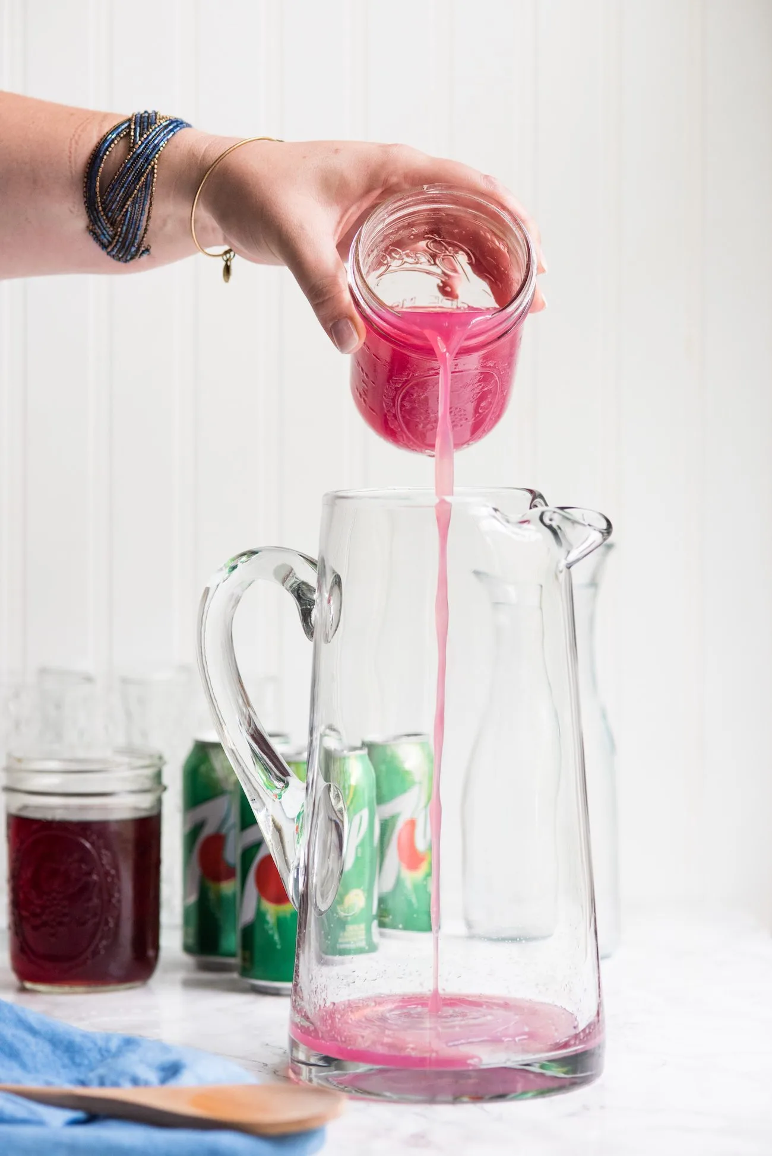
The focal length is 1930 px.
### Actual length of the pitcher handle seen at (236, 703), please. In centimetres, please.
Around 14.4 cm

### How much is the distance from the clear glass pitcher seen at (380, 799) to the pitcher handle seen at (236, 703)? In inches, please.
Around 2.8 in

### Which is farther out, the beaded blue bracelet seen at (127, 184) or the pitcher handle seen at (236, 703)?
The beaded blue bracelet

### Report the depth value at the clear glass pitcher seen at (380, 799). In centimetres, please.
Around 79.9 cm

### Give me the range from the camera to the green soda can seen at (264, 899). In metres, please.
Around 0.923 m

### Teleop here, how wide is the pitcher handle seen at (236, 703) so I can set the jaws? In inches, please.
Around 1.9 in

